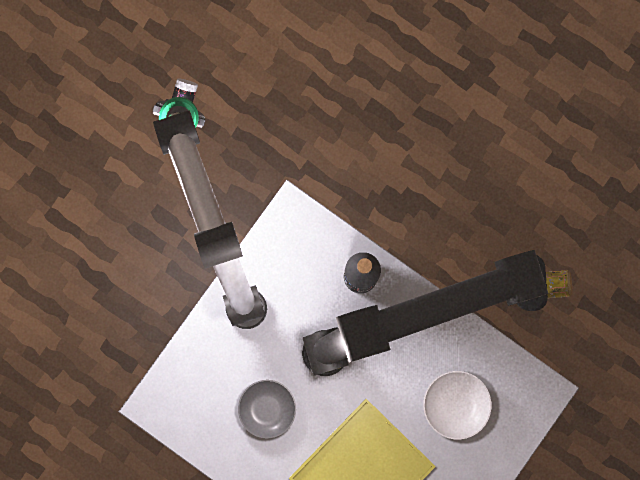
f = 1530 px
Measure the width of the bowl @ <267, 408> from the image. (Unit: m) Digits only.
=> 0.13
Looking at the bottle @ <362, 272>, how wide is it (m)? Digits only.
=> 0.07
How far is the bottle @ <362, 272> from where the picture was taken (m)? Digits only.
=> 3.12
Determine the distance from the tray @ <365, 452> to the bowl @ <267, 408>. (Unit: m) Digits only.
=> 0.24
